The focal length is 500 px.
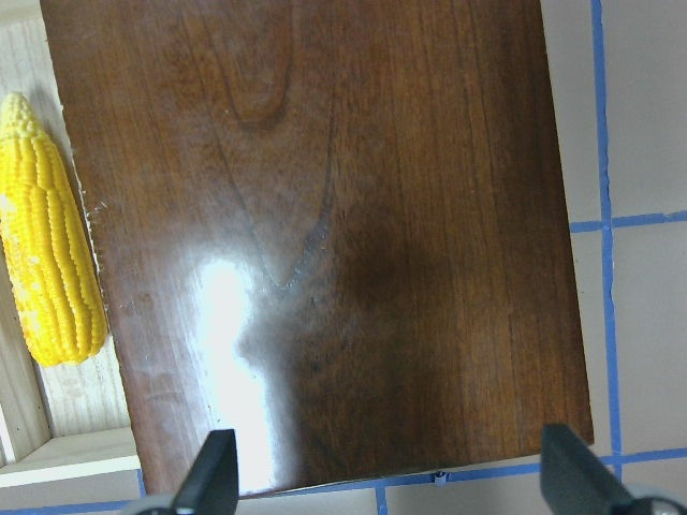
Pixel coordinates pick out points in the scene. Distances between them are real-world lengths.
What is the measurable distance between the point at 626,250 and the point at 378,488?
337mm

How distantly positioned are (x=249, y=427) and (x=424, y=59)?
217mm

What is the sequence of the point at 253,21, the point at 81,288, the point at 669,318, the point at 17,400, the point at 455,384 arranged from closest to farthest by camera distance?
the point at 253,21 < the point at 455,384 < the point at 81,288 < the point at 17,400 < the point at 669,318

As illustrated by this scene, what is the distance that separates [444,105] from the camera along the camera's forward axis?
0.832 ft

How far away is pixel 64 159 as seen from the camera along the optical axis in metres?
0.39

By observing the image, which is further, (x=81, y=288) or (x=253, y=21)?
(x=81, y=288)

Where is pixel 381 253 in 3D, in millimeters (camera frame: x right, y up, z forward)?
(19, 3, 265)

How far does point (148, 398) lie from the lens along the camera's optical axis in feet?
0.90

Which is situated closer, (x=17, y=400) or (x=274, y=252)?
(x=274, y=252)

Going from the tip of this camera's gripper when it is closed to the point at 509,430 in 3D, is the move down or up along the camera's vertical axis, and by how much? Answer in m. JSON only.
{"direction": "down", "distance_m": 0.038}

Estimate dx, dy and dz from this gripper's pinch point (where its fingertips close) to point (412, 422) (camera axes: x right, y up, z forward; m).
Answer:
(0.025, -0.033, 0.117)

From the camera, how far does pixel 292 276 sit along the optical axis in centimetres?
26.7

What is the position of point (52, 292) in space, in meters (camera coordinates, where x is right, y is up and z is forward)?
(-0.199, -0.022, 0.337)

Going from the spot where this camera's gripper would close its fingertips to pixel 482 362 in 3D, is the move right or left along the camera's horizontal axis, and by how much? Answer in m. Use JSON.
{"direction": "right", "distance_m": 0.062}

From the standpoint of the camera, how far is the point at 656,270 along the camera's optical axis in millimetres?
477

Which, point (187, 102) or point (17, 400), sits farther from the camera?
point (17, 400)

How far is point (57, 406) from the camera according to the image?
50.2cm

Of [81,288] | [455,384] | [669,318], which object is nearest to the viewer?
[455,384]

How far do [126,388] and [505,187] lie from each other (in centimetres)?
23.2

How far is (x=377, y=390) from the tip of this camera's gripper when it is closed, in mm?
116

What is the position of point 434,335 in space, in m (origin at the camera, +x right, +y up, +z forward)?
(0.048, -0.041, 0.271)

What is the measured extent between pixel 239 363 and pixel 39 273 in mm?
167

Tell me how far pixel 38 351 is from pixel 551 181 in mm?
344

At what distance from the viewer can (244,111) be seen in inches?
10.06

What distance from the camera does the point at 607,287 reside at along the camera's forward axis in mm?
479

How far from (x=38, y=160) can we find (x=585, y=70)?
0.46 meters

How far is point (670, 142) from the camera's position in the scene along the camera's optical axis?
0.47m
